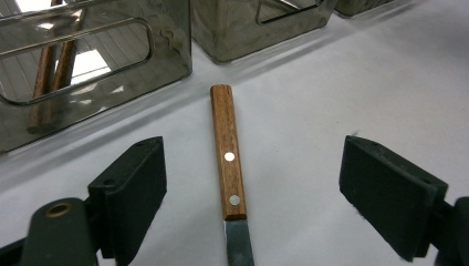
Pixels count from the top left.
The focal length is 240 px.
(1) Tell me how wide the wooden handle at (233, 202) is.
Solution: 0.5 in
